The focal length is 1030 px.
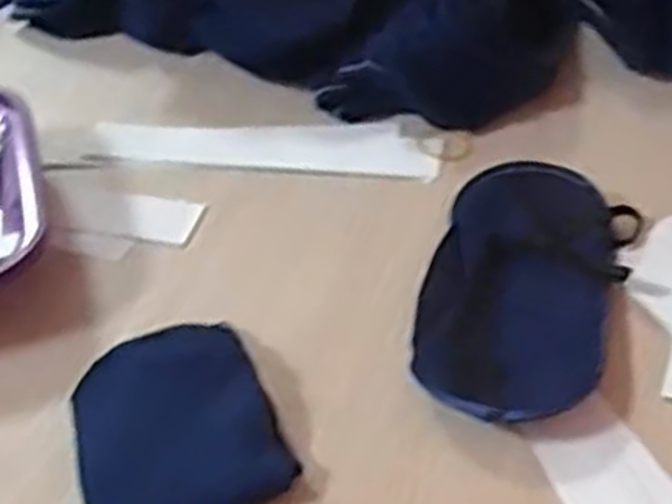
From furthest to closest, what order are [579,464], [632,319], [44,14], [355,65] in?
1. [44,14]
2. [355,65]
3. [632,319]
4. [579,464]

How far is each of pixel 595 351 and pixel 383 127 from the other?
8.61 inches

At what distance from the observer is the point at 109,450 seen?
1.470 feet

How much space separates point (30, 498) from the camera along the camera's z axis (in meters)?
0.46

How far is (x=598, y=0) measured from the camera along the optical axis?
2.097 ft

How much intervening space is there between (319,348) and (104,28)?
0.35 m

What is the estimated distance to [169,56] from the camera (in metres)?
0.71

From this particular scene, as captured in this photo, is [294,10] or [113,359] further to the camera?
[294,10]

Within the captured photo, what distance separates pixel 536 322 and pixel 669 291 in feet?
0.24

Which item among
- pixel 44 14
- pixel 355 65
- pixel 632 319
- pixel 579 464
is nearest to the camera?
pixel 579 464

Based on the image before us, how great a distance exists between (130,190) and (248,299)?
0.12 meters

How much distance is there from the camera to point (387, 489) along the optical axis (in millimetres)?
443

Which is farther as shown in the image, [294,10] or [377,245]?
[294,10]

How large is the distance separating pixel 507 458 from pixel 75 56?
447 mm

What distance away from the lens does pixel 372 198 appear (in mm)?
578

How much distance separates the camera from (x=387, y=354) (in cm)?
49.5

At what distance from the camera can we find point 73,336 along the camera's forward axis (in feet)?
1.71

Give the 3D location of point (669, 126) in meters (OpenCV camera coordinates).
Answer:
(0.201, -0.076, 0.613)

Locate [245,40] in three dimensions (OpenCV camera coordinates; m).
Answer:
(-0.057, -0.134, 0.649)

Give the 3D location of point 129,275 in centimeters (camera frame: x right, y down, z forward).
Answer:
(-11.1, 1.3, 55.4)

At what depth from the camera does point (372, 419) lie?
47.0cm

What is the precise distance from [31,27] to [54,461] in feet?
1.32

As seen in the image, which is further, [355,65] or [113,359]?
[355,65]
